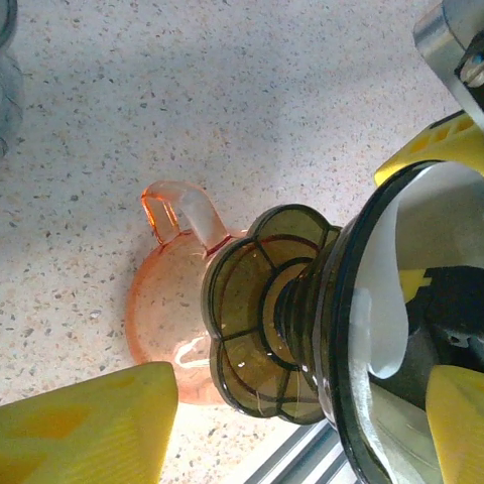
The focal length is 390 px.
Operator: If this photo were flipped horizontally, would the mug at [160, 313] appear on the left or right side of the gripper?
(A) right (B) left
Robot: A
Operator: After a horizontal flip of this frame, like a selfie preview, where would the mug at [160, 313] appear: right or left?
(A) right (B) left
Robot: A
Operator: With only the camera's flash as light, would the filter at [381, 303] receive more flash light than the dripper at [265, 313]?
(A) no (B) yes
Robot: B
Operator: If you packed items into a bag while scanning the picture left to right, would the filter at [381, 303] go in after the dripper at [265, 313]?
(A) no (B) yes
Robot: B
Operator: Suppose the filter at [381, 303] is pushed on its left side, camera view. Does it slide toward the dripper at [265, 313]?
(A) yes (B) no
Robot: B
